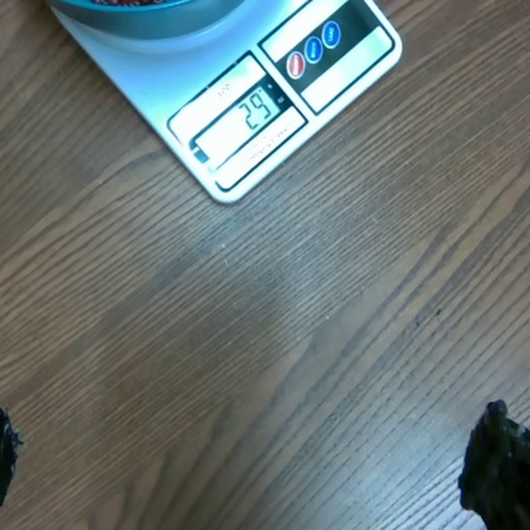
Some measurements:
Give the horizontal offset in the image from the fingertips to the scale @ [281, 96]. In mm, please. Return JSON. Use signs: + is right.
=> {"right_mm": 20}
Along the gripper's forward direction, how far do the fingertips have left to the scale @ [281, 96] in mm? Return JSON.
=> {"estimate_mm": 234}
